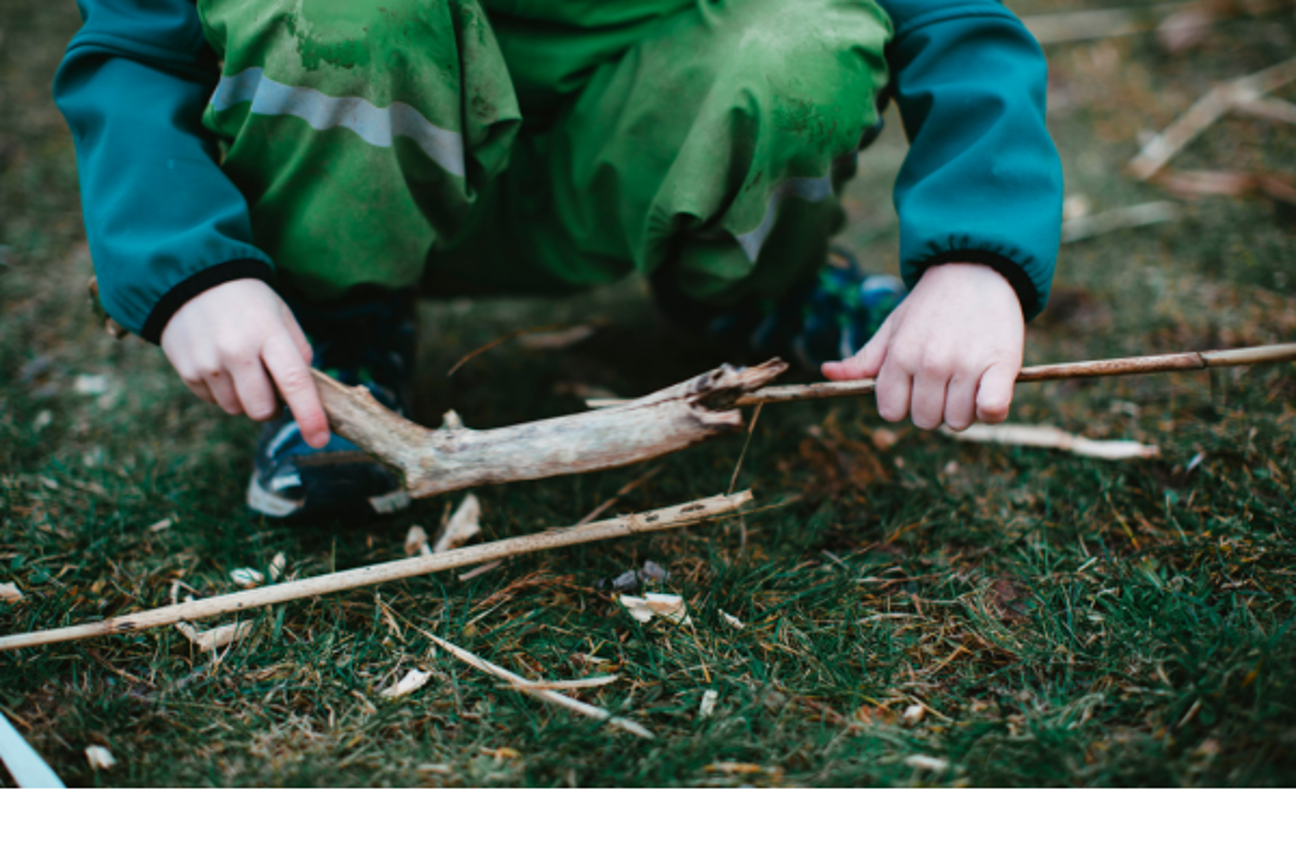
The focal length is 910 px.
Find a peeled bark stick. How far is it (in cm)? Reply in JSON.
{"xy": [545, 435], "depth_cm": 45.6}
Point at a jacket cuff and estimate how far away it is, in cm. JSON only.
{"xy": [199, 288], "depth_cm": 44.6}
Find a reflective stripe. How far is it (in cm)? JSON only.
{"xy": [342, 115], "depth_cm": 46.8}
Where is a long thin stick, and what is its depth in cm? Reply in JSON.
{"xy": [541, 692], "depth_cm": 43.4}
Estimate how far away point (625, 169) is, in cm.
53.9
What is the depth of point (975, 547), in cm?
51.8
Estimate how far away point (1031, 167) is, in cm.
48.1
